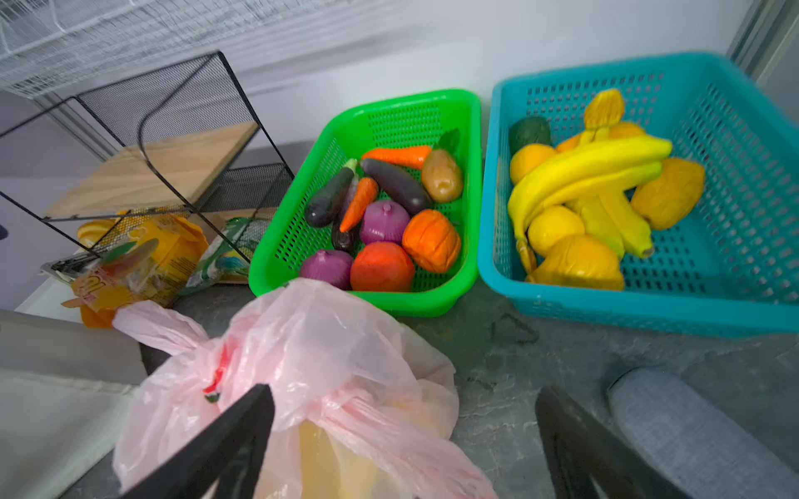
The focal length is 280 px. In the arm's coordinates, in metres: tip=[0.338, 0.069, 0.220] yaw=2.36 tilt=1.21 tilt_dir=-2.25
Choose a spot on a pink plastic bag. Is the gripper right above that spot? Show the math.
Pink plastic bag: at (353, 375)
Where the gripper would land: (460, 466)
Error right in the image ≈ -0.043 m
Error up in the image ≈ 0.029 m
Image right, in the arm's axes = (cos(yaw), sin(yaw)) = (cos(2.36), sin(2.36)) = (-0.710, 0.704)
Image up, in the arm's axes = (-sin(yaw), cos(yaw)) = (-0.704, -0.710)
Move = error right · image right + error up · image up = -0.043 · (-0.710, 0.704) + 0.029 · (-0.704, -0.710) = (0.010, -0.051) m
New position = tip + move = (0.338, 0.069) + (0.010, -0.051) = (0.348, 0.018) m
Distance to move = √(0.010² + (-0.051)²) = 0.052 m
Lined up (within 0.02 m)? 0.052 ≥ 0.02, so no
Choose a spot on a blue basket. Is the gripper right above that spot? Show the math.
Blue basket: at (717, 285)
Where the gripper would land: (460, 466)
Error right in the image ≈ 0.273 m
Error up in the image ≈ 0.128 m
Image right, in the arm's axes = (cos(yaw), sin(yaw)) = (cos(2.36), sin(2.36)) = (-0.710, 0.704)
Image up, in the arm's axes = (-sin(yaw), cos(yaw)) = (-0.704, -0.710)
Move = error right · image right + error up · image up = 0.273 · (-0.710, 0.704) + 0.128 · (-0.704, -0.710) = (-0.284, 0.101) m
New position = tip + move = (0.338, 0.069) + (-0.284, 0.101) = (0.054, 0.170) m
Distance to move = √((-0.284)² + 0.101²) = 0.301 m
Lined up (within 0.02 m)? 0.301 ≥ 0.02, so no
